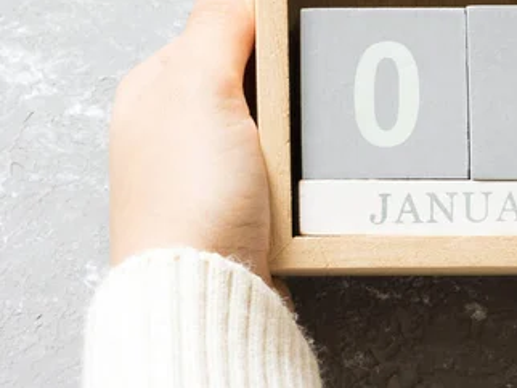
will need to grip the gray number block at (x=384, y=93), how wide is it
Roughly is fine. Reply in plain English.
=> My estimate is 0.06 m.
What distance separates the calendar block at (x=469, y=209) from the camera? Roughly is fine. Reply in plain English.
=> It's roughly 0.59 m from the lens.
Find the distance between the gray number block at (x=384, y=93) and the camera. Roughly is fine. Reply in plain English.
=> Maybe 0.59 m.
